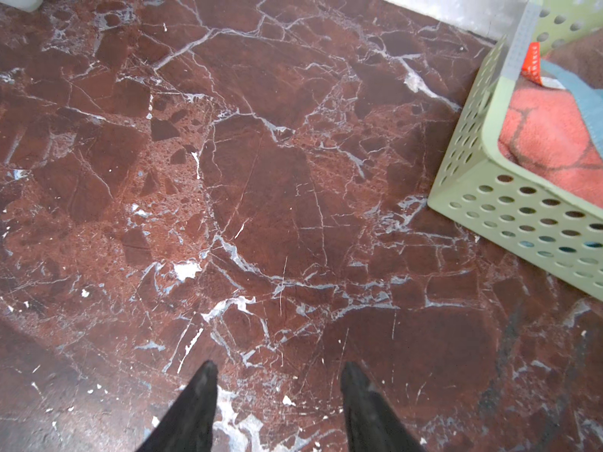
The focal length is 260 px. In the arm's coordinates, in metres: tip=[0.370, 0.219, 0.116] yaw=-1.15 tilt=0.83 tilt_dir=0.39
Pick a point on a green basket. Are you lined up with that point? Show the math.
Green basket: pixel (558, 231)
Going straight down, the gripper lands at: (269, 351)
Error right in the picture ≈ 0.197 m
Error up in the picture ≈ 0.072 m
Picture right, in the arm's axes = (cos(yaw), sin(yaw)) = (cos(-1.15), sin(-1.15)) = (0.408, -0.913)
Picture up, in the arm's axes = (-sin(yaw), cos(yaw)) = (0.913, 0.408)
Move = error right × picture right + error up × picture up = 0.197 × (0.408, -0.913) + 0.072 × (0.913, 0.408) = (0.146, -0.150) m
Goal = tip + move = (0.370, 0.219) + (0.146, -0.150) = (0.516, 0.069) m
Distance to move = √(0.146² + (-0.150)²) = 0.209 m
Lined up (within 0.02 m)? 0.209 ≥ 0.02, so no
